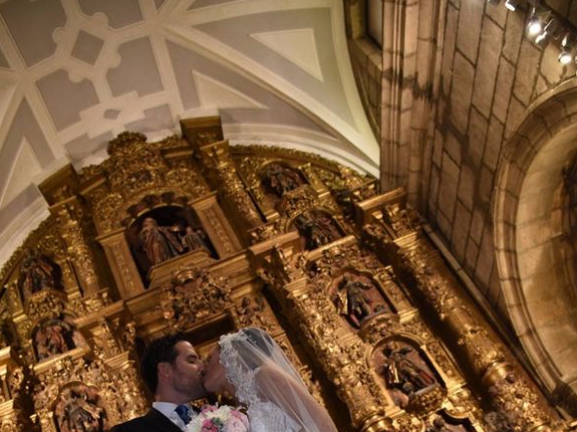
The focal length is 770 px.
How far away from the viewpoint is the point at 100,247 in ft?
35.2

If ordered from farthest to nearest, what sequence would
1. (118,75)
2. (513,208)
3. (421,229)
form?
1. (118,75)
2. (421,229)
3. (513,208)

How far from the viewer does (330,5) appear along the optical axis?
10.7 metres

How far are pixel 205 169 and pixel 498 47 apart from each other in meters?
5.54

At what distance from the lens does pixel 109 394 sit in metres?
8.60

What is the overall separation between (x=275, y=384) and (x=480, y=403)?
4.73 meters

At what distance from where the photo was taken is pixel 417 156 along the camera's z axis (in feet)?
30.5

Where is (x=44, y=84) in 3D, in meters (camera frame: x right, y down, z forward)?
(-3.45, -1.86, 10.83)

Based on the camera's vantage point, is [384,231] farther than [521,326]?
Yes

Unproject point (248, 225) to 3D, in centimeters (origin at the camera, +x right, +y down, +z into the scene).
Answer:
(-53, 13, 1016)

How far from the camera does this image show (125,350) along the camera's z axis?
29.2ft

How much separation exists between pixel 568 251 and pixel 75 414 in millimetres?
5559

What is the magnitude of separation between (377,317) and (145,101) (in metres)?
5.12

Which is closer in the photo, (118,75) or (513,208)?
(513,208)

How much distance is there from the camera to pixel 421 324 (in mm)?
8889

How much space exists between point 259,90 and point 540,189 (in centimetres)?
520

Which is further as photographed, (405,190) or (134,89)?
(134,89)

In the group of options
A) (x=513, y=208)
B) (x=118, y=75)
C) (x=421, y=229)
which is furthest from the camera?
(x=118, y=75)

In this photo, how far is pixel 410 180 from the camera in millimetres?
9567

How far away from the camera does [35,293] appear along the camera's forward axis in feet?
33.2

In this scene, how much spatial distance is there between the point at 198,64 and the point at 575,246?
622 cm

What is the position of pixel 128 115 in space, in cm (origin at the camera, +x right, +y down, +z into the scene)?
(-244, -152, 1167)

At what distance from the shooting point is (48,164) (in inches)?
444
